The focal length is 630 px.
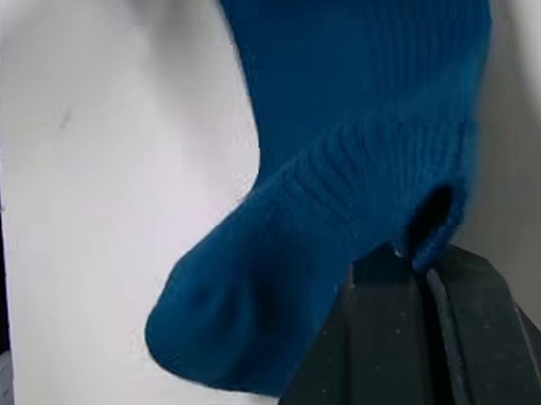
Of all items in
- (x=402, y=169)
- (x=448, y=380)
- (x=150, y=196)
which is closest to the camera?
(x=448, y=380)

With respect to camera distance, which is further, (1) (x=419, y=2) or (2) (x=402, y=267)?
(1) (x=419, y=2)

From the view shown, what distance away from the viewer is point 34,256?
0.250 metres

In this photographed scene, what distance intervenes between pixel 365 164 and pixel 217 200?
90mm

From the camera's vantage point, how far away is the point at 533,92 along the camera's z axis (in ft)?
0.476

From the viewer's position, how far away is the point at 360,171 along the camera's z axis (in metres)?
0.119

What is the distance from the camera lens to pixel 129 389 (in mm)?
192

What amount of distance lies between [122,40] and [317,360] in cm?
23.3

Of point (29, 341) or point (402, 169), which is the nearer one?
point (402, 169)

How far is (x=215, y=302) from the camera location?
130 mm

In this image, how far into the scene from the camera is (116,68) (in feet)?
0.884

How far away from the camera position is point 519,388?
6.1cm

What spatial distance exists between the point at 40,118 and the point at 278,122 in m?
0.155

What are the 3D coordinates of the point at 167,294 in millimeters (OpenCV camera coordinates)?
(-22, 20, 138)

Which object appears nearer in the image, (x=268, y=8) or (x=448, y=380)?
(x=448, y=380)

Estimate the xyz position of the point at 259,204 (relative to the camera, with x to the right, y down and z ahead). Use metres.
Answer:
(-0.002, 0.001, 0.132)

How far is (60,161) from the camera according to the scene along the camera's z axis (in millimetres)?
267

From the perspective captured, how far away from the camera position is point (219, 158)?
20.9 cm

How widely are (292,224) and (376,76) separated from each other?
0.169 ft

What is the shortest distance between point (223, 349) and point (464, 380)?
0.075 m

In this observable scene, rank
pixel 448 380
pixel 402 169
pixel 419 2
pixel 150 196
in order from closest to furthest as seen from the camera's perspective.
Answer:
pixel 448 380 → pixel 402 169 → pixel 419 2 → pixel 150 196

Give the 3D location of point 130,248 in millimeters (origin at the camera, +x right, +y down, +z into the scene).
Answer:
(-46, 15, 217)

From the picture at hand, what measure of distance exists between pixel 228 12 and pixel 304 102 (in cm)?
4.5
